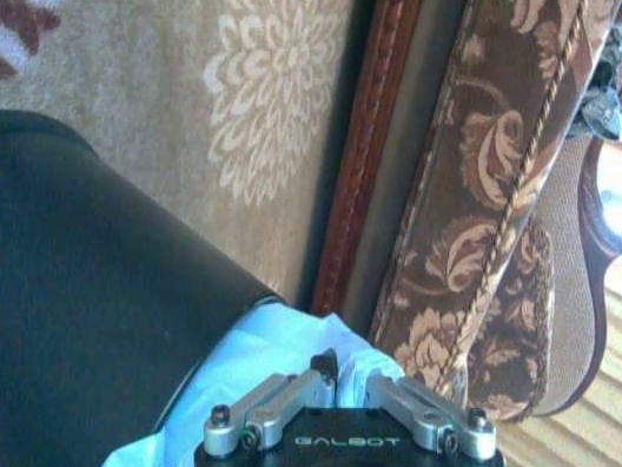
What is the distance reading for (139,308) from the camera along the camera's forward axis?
0.23 metres

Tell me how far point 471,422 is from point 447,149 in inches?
24.25

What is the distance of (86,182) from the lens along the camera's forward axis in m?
0.29

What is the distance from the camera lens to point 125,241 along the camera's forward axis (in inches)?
10.28

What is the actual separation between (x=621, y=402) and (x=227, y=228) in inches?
100.19

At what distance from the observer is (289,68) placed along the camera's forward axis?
705 mm

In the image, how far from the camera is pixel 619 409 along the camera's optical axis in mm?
2185

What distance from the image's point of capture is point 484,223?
710 millimetres

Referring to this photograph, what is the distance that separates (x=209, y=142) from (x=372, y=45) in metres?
0.39

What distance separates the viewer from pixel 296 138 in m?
0.81

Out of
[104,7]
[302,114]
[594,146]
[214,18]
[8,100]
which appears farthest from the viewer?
[594,146]

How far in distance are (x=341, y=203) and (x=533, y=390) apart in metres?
1.17

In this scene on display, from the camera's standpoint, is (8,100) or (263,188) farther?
(263,188)

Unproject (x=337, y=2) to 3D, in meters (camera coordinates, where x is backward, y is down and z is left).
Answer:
(-0.774, -0.348, -0.053)

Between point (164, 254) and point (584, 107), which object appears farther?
point (584, 107)

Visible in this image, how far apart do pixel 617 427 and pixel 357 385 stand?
9.313 ft

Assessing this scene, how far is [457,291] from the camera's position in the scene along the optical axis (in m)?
0.77

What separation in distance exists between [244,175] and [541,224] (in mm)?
1122

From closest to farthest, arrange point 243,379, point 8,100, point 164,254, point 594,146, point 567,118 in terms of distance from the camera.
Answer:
point 243,379 < point 164,254 < point 8,100 < point 567,118 < point 594,146

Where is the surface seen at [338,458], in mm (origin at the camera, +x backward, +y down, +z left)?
(-122, 54, -9)

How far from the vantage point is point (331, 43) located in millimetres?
809

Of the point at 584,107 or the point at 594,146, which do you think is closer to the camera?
the point at 584,107

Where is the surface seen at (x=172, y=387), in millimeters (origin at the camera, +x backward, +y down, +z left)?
(-207, 62, 75)
